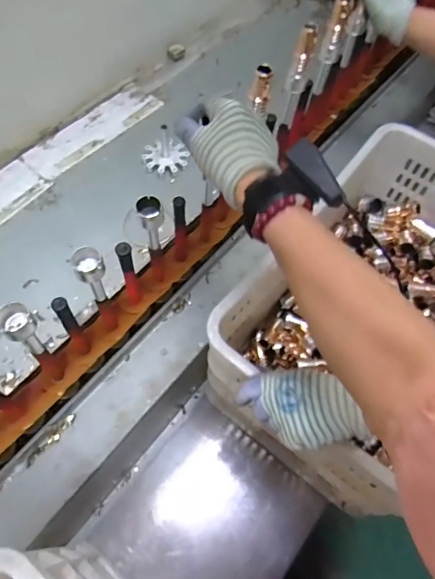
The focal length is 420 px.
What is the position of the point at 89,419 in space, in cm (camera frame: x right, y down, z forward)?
(-17.3, 17.6, 56.2)

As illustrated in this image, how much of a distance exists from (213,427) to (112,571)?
10.32 inches

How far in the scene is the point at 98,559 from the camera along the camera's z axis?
0.62 metres

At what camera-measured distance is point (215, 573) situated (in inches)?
25.69

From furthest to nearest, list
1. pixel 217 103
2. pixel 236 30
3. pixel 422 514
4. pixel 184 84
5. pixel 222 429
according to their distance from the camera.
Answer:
pixel 236 30 → pixel 184 84 → pixel 222 429 → pixel 217 103 → pixel 422 514

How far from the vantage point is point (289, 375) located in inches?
18.05

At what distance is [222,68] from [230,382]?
0.73m

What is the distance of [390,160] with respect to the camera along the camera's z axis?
2.497ft

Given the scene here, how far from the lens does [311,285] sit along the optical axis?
34.5cm

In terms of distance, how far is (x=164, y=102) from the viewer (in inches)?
34.10

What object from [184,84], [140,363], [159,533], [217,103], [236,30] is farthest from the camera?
[236,30]

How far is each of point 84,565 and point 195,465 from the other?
45.9 cm

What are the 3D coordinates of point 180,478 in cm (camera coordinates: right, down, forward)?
(-8.4, 43.3, 95.2)

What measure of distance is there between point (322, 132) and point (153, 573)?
0.84m

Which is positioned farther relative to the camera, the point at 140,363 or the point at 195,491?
the point at 195,491

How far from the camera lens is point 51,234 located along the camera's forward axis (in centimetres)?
70.1

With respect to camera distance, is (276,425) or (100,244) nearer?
(276,425)

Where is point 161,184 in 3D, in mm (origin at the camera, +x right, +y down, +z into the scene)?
(-103, -193, 764)

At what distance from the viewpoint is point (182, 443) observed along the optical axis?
73.1 centimetres

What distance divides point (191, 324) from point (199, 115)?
30.0 centimetres

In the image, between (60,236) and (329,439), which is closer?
(329,439)

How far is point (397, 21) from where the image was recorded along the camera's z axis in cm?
64.5

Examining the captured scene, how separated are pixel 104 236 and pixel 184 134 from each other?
31.1 centimetres
